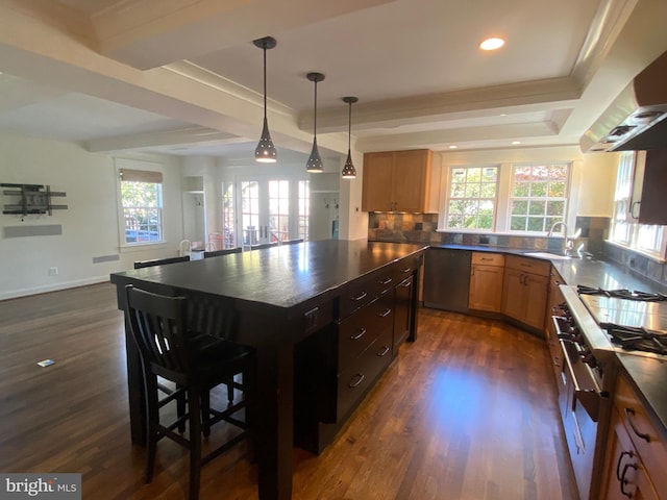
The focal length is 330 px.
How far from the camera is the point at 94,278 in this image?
233 inches

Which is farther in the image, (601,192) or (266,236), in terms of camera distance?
(266,236)

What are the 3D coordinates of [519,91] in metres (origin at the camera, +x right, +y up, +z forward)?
(1.48, 1.26, 2.63)

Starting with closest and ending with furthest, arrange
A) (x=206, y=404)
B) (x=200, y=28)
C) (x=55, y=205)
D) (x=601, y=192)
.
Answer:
(x=200, y=28)
(x=206, y=404)
(x=601, y=192)
(x=55, y=205)

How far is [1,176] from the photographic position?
477cm

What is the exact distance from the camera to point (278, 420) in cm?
145

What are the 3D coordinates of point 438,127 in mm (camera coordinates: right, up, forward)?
(1262, 1475, 4000)

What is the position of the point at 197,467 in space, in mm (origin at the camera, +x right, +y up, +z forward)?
(-617, -986, 1507)

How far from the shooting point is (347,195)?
4.88 meters

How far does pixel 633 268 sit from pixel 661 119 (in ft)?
7.69

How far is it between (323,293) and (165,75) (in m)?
1.99

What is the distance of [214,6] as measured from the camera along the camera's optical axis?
5.05 feet

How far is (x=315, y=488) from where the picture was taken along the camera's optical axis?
1.68 meters

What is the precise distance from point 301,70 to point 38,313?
4.53 meters

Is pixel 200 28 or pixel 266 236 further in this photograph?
pixel 266 236

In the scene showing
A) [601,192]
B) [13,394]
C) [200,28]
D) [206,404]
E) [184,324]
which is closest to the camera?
[184,324]

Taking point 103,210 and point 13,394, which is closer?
point 13,394

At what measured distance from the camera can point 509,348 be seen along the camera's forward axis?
3428 mm

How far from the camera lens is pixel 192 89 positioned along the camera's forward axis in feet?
8.38

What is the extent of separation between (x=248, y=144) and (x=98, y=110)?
223 cm

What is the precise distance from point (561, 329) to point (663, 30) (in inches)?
61.8

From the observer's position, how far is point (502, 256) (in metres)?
4.15

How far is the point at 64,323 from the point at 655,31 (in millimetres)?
5528
